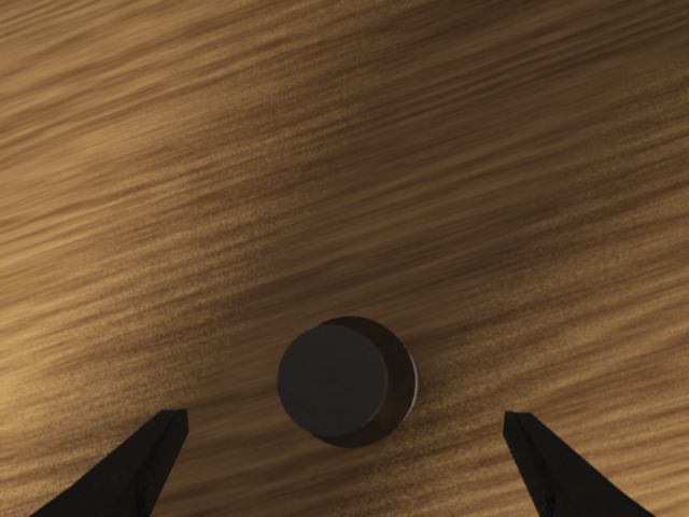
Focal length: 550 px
From the camera, how far is the bottle at (348, 381)? Use cm.
=> 15
Range to pixel (368, 201)? Use cm.
=> 28
Report the point-to-point distance between pixel (504, 319) and the bottle at (348, 381). Use cm.
=> 13
Estimate depth: pixel (449, 386). Use cm.
=> 26
